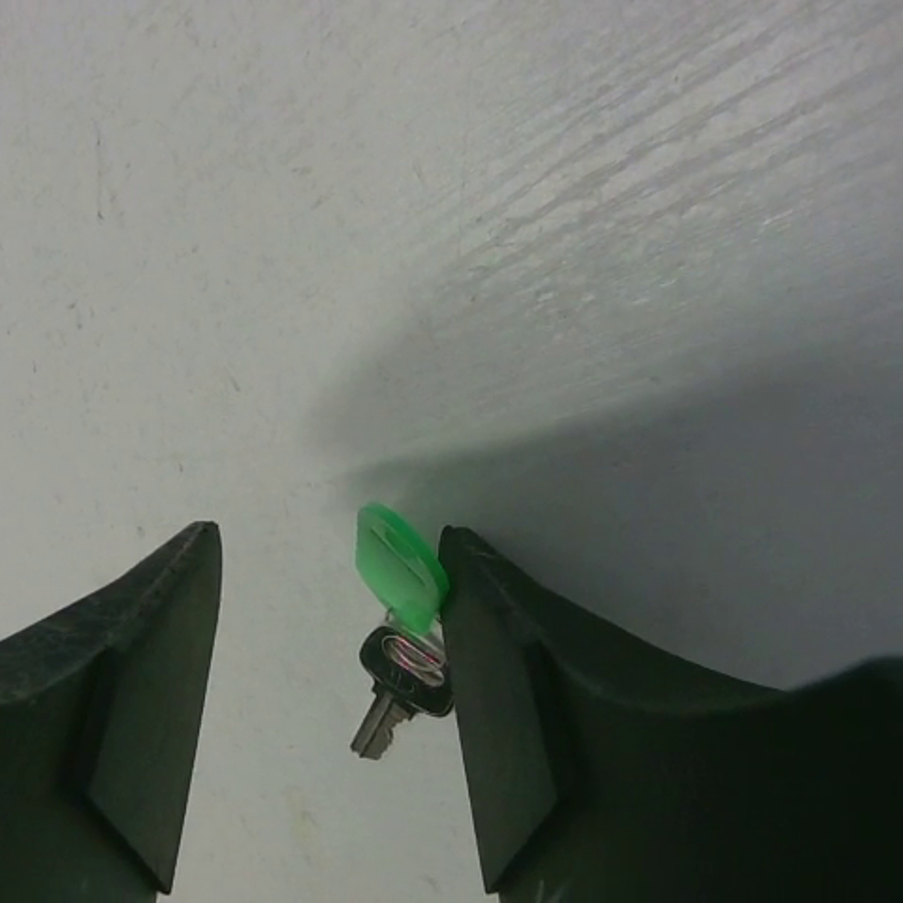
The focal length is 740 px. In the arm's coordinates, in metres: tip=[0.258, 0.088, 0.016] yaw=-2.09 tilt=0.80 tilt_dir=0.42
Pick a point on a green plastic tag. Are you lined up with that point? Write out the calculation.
Green plastic tag: at (399, 569)
Where the gripper would land, going straight down: (384, 508)
Offset right in the image ≈ 0.019 m
Offset up in the image ≈ 0.004 m
Image right, in the arm's axes = (cos(yaw), sin(yaw)) = (cos(-2.09), sin(-2.09)) = (-0.496, -0.868)
Image up, in the arm's axes = (-sin(yaw), cos(yaw)) = (0.868, -0.496)
Move = offset right × image right + offset up × image up = 0.019 × (-0.496, -0.868) + 0.004 × (0.868, -0.496) = (-0.006, -0.018) m
Target = tip + move = (0.258, 0.088) + (-0.006, -0.018) = (0.252, 0.070) m
Length of the move = √((-0.006)² + (-0.018)²) = 0.019 m
Lined up (within 0.02 m)? 0.019 < 0.02, so yes
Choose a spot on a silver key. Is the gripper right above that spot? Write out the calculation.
Silver key: at (375, 734)
Where the gripper would land, going straight down: (384, 508)
Offset right in the image ≈ 0.000 m
Offset up in the image ≈ -0.065 m
Image right, in the arm's axes = (cos(yaw), sin(yaw)) = (cos(-2.09), sin(-2.09)) = (-0.496, -0.868)
Image up, in the arm's axes = (-sin(yaw), cos(yaw)) = (0.868, -0.496)
Move = offset right × image right + offset up × image up = 0.000 × (-0.496, -0.868) + (-0.065) × (0.868, -0.496) = (-0.056, 0.032) m
Target = tip + move = (0.258, 0.088) + (-0.056, 0.032) = (0.202, 0.120) m
Length of the move = √((-0.056)² + 0.032²) = 0.064 m
Lined up (within 0.02 m)? 0.064 ≥ 0.02, so no
